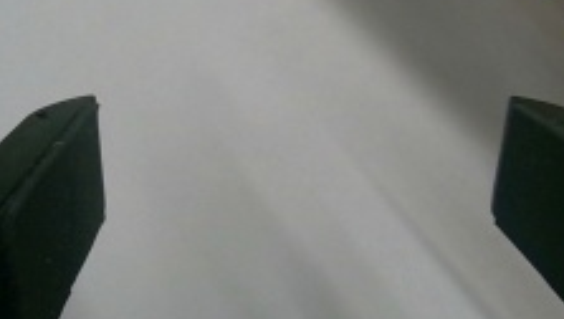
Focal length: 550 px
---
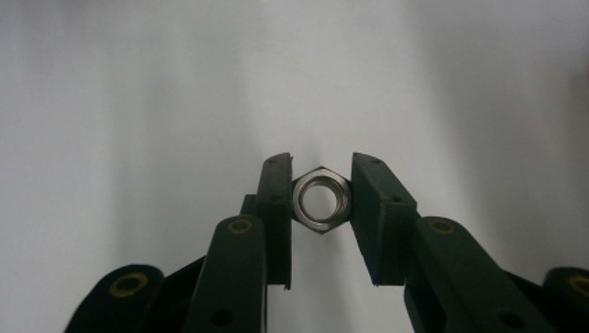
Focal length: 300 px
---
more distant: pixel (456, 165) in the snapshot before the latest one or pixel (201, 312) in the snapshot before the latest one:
Pixel (456, 165) in the snapshot before the latest one
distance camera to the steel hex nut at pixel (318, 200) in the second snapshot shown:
13.1 cm
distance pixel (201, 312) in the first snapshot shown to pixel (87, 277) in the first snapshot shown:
3.5 cm
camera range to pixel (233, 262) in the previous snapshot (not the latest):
16.8 cm
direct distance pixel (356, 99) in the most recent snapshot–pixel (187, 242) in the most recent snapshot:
10.6 cm
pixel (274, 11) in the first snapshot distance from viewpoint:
20.7 cm
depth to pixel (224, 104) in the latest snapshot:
15.2 cm
